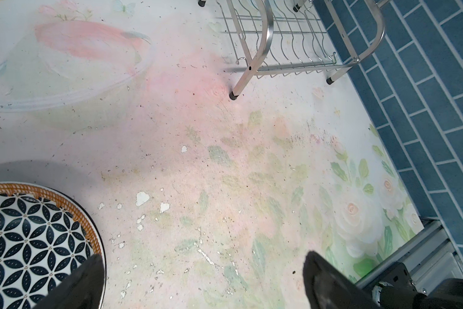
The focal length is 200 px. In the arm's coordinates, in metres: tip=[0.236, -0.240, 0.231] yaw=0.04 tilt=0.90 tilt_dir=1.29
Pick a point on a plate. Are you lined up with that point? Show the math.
Plate: at (7, 237)
Spot straight below the gripper: (147, 235)
Gap right in the picture ≈ -0.154 m
Gap up in the picture ≈ 0.002 m
Picture right, in the arm's axes = (cos(yaw), sin(yaw)) = (cos(0.04), sin(0.04)) = (0.999, 0.040)
Picture up, in the arm's axes = (-sin(yaw), cos(yaw)) = (-0.040, 0.999)
Move = gap right · picture right + gap up · picture up = -0.154 · (0.999, 0.040) + 0.002 · (-0.040, 0.999) = (-0.154, -0.004) m
New position = tip + move = (0.236, -0.240) + (-0.154, -0.004) = (0.082, -0.244) m
Length of the move = √((-0.154)² + (-0.004)²) = 0.154 m
Lined up (within 0.02 m)? 0.154 ≥ 0.02, so no
